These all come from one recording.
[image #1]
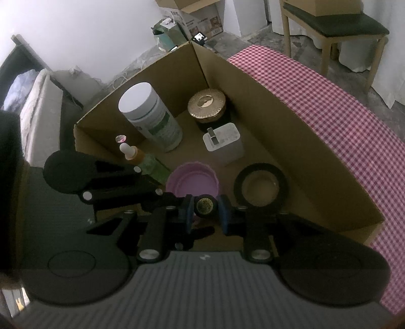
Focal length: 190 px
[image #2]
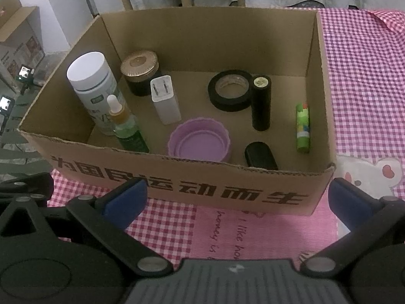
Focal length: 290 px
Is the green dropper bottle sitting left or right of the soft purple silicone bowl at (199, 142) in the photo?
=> Left.
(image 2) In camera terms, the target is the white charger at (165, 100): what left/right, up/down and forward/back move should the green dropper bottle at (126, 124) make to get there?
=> 0.034 m to the right, then 0.028 m up, then 0.036 m forward.
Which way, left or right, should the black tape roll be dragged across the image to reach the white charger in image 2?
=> Left.
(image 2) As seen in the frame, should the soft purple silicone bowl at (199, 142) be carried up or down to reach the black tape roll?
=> Up.
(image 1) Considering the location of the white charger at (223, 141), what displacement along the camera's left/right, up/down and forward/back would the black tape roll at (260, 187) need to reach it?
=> 0.049 m to the left, then 0.058 m up, then 0.001 m back.
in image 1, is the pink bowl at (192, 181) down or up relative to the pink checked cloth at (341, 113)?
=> Down.
